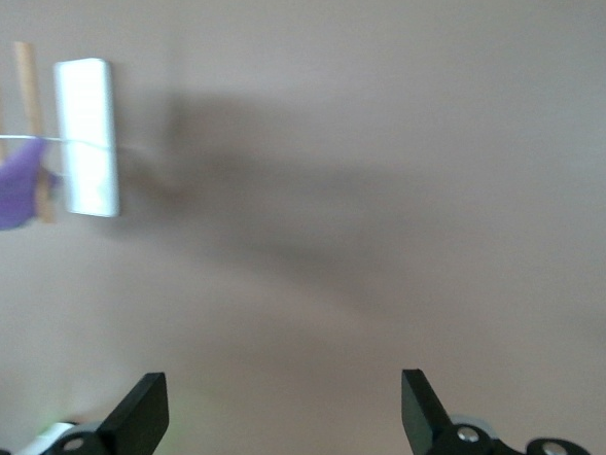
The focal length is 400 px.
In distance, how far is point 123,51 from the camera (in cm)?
57.7

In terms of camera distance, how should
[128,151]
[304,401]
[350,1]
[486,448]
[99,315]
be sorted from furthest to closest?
[99,315], [128,151], [304,401], [350,1], [486,448]

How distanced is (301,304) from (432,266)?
0.558 feet

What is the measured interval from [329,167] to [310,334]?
0.688 ft

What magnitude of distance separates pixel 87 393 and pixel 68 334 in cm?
11.9

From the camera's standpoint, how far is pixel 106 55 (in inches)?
23.41

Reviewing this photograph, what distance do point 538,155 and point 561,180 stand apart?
30 millimetres

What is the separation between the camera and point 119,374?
696 mm

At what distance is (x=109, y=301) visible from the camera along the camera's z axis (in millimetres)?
678

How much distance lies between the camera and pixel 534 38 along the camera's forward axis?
349mm

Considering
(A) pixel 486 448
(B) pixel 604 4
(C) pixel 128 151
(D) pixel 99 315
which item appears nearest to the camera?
(A) pixel 486 448

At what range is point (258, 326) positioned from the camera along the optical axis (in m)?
0.539

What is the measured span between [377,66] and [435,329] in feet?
0.949

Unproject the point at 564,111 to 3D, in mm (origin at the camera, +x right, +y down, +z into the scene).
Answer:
(233, -104, 347)

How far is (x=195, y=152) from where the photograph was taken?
0.545 metres

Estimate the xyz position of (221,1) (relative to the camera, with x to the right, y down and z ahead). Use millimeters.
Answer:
(-100, -278, 491)

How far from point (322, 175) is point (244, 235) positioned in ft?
0.455

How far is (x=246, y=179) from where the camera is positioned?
51.2cm

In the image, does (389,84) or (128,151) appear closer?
(389,84)

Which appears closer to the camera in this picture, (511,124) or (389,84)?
(511,124)

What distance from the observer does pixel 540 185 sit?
0.365 m

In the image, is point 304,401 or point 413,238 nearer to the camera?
point 413,238

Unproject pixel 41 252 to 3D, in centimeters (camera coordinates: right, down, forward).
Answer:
(-48.8, 4.7, 74.9)
